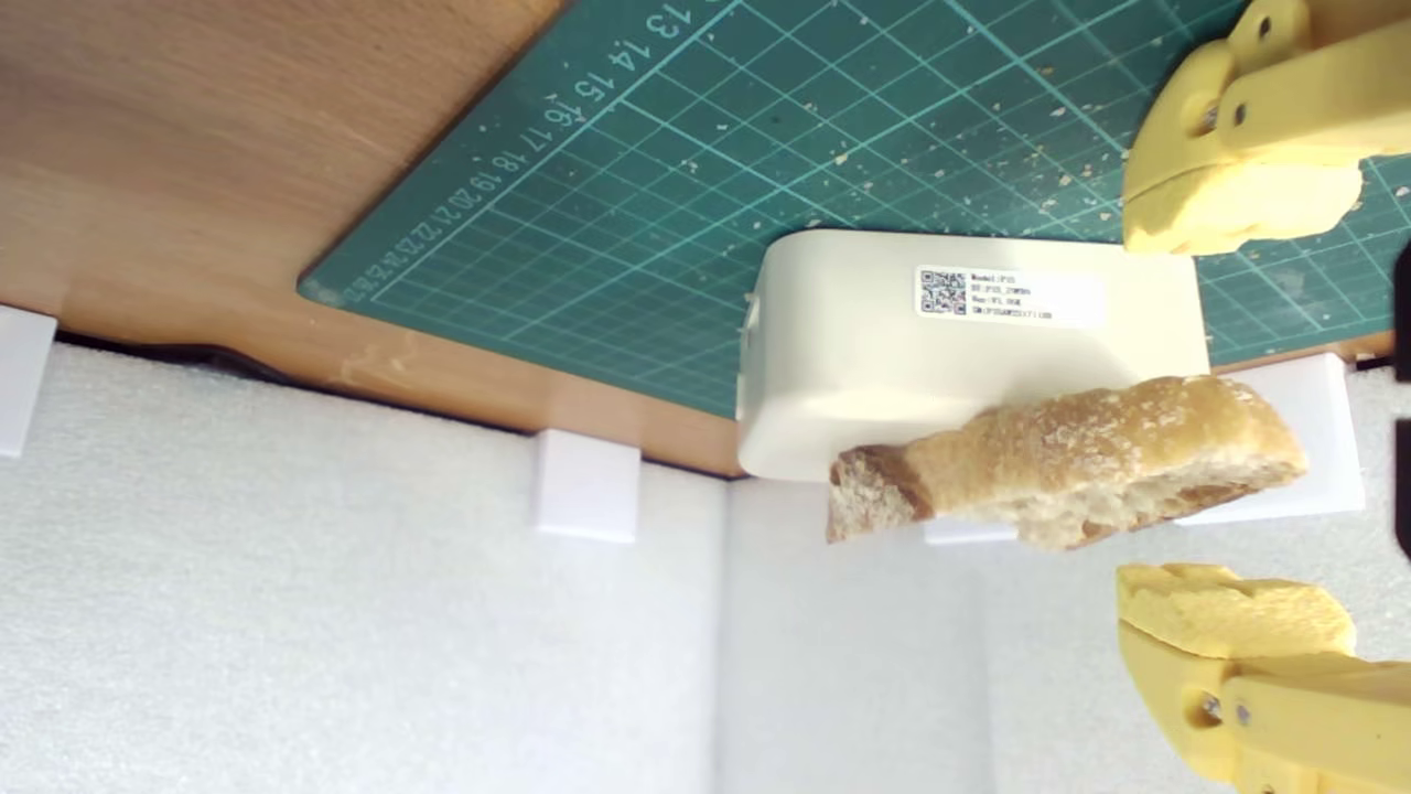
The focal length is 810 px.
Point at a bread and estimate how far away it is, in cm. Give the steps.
Position in the image: (1064, 463)
Edge pixels: (829, 512), (1291, 433)
Span in pixels = √((1291 - 829)² + (512 - 433)²) = 469 px
Physical span ≈ 13.6 cm
Depth = focal length · physical span / span in pixels = 810 · 13.6 / 469 = 23.5 cm
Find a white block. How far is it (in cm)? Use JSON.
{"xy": [883, 352], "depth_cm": 24.9}
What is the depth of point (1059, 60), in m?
0.184
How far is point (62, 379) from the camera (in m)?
0.387
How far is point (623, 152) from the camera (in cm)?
22.9
